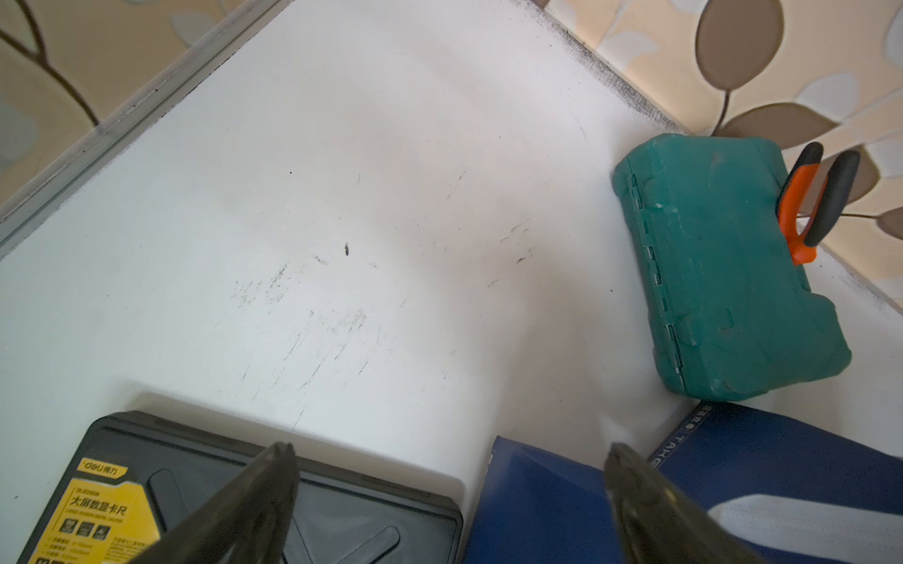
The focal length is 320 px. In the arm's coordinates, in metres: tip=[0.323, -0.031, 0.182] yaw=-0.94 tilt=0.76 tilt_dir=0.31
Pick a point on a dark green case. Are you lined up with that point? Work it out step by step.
Dark green case: pixel (748, 335)
Going straight down, the gripper lands at: (389, 399)
Offset right in the image ~ 0.311 m
Offset up in the image ~ 0.049 m
Image right, in the arm's axes = (cos(yaw), sin(yaw)) = (cos(-0.94), sin(-0.94)) = (0.590, -0.808)
Image up, in the arm's axes = (-sin(yaw), cos(yaw)) = (0.808, 0.590)
Move = offset right * image right + offset up * image up = 0.311 * (0.590, -0.808) + 0.049 * (0.808, 0.590) = (0.223, -0.222) m
Goal = tip + move = (0.323, -0.031) + (0.223, -0.222) = (0.546, -0.253) m
Distance to move = sqrt(0.223**2 + (-0.222)**2) = 0.315 m
Lined up (within 0.02 m)? 0.315 >= 0.02, so no
